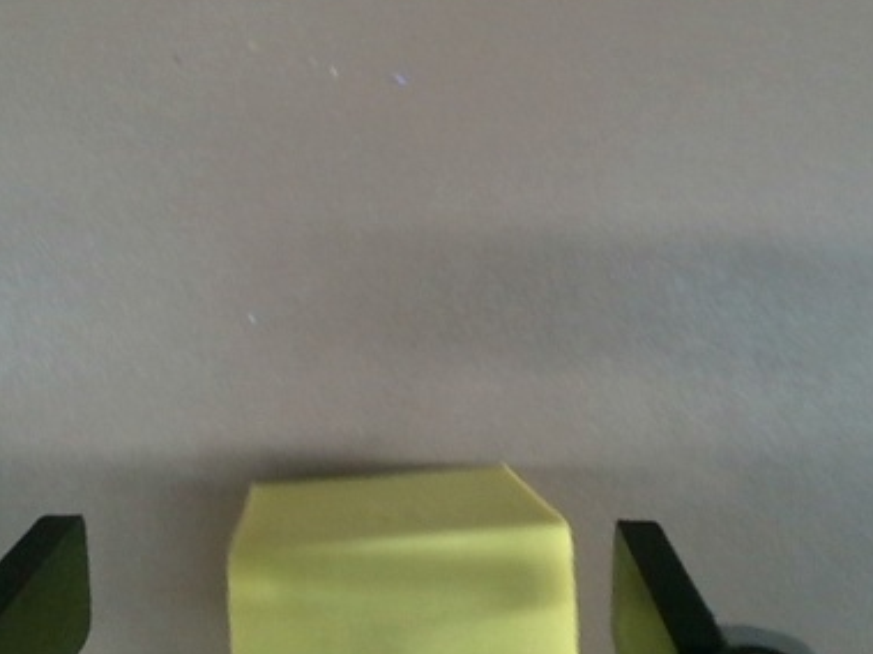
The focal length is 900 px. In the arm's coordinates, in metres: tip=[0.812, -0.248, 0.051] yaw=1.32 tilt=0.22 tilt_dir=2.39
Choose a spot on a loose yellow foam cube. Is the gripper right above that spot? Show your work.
Loose yellow foam cube: pixel (404, 622)
Where the gripper would land: (349, 570)
Error right in the picture ~ 0.009 m
Error up in the picture ~ -0.008 m
Picture right, in the arm's axes = (cos(yaw), sin(yaw)) = (cos(1.32), sin(1.32)) = (0.248, 0.969)
Picture up, in the arm's axes = (-sin(yaw), cos(yaw)) = (-0.969, 0.248)
Move = error right * picture right + error up * picture up = 0.009 * (0.248, 0.969) + (-0.008) * (-0.969, 0.248) = (0.010, 0.007) m
New position = tip + move = (0.812, -0.248) + (0.010, 0.007) = (0.822, -0.241) m
Distance to move = sqrt(0.010**2 + 0.007**2) = 0.012 m
Lined up (within 0.02 m)? 0.012 < 0.02, so yes
